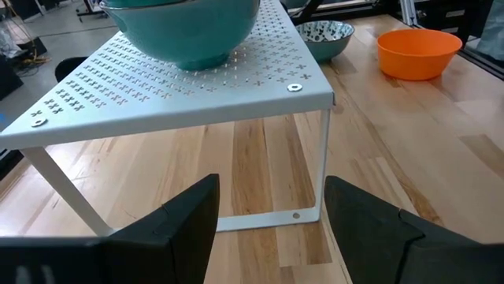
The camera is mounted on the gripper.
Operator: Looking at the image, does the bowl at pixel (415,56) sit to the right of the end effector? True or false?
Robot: true
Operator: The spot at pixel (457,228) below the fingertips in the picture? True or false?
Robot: true
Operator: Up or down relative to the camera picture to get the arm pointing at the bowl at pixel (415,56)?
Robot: up
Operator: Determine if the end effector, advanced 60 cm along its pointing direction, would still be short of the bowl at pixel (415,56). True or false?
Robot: false
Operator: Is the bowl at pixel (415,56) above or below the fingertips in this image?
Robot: above
